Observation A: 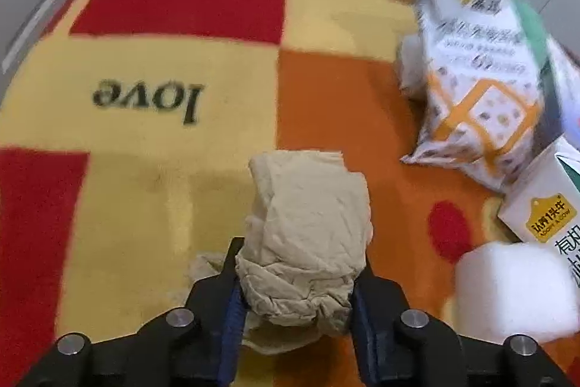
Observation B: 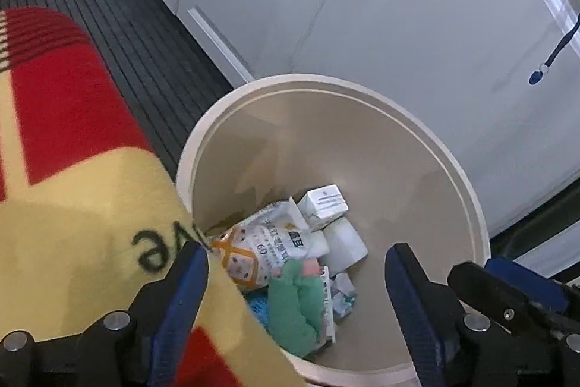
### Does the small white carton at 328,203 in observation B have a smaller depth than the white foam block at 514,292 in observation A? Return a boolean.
false

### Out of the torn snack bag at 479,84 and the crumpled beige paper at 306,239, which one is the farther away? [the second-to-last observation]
torn snack bag

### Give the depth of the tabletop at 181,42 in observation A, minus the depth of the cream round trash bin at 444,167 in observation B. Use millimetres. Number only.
-150

